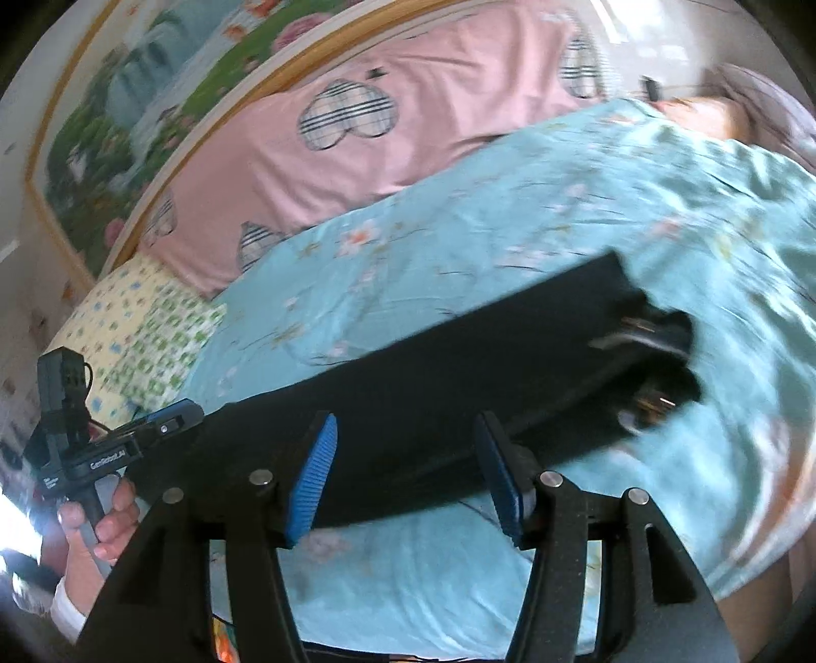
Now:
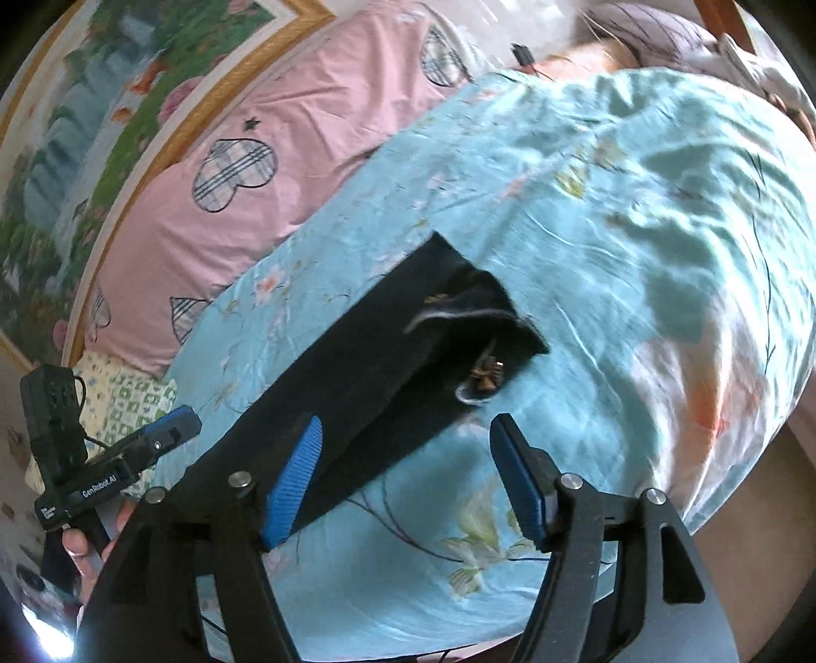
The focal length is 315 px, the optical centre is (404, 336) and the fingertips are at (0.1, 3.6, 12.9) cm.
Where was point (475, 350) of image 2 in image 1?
[636, 380]
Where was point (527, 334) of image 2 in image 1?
[689, 381]
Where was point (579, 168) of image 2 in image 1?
[731, 235]
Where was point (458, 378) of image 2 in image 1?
[617, 401]
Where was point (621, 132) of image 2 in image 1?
[767, 216]
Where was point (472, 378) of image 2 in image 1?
[638, 408]
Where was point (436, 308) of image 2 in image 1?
[638, 333]
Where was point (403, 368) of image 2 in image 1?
[585, 380]
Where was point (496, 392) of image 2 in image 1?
[655, 427]
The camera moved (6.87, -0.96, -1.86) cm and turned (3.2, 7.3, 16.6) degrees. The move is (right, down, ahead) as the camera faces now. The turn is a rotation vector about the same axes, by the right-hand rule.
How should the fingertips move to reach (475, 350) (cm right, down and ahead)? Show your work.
Same point in image 1: (636, 380)
Lens distortion: too large to triangulate
Depth ≈ 14.9 cm
Right of the camera = (x - centre x) · depth / focal length = (475 - 404) · 14.9 / 315 = 3.4 cm
Down from the camera = (y - centre y) · depth / focal length = (350 - 336) · 14.9 / 315 = 0.7 cm
From the fingertips = (right, down, depth) - fingertips = (3.4, 0.7, 14.9) - (0.1, 3.6, 12.9) = (3.3, -2.9, 2.0) cm
Is that point where the fingertips would close? no
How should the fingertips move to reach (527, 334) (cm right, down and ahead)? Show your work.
Same point in image 1: (689, 381)
Lens distortion: too large to triangulate
Depth ≈ 13.5 cm
Right of the camera ≈ 5.6 cm
Down from the camera ≈ -0.1 cm
From the fingertips = (right, down, depth) - fingertips = (5.6, -0.1, 13.5) - (0.1, 3.6, 12.9) = (5.5, -3.7, 0.6) cm
Is that point where the fingertips would close? no
